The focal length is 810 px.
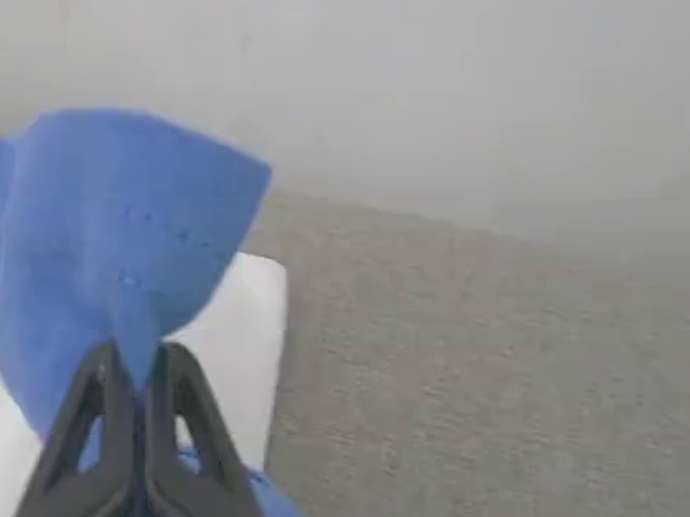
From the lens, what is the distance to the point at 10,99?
0.51 meters

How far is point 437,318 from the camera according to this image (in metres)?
0.32

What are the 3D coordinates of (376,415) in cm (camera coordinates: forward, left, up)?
(28.4, -0.9, -5.3)

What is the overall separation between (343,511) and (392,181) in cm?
29.9

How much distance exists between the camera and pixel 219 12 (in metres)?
0.45

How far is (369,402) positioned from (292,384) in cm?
2.7

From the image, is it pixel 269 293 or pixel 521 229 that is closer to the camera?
pixel 269 293

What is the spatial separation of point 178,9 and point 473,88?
0.17 meters

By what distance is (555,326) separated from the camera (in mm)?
334

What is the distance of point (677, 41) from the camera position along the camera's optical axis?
0.44 metres

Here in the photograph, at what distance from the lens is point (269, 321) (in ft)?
0.98

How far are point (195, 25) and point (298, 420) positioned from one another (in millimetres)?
271

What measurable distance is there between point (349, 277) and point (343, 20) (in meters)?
0.18

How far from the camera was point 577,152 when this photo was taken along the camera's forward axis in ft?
1.63

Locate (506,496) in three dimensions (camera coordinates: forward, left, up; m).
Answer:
(0.275, -0.049, -0.075)

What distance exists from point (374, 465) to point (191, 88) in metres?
0.30

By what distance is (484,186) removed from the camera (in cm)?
52.0

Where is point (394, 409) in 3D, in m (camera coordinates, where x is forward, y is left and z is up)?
(0.288, -0.015, -0.051)

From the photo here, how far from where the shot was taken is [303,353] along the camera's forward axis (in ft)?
0.97
